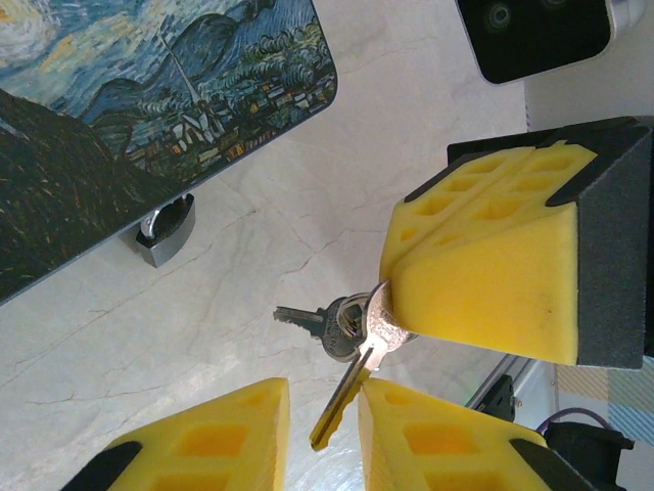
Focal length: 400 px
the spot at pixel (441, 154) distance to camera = 0.394 m.
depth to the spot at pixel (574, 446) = 0.386 m.
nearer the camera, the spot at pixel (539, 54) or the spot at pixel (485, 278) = The spot at pixel (485, 278).
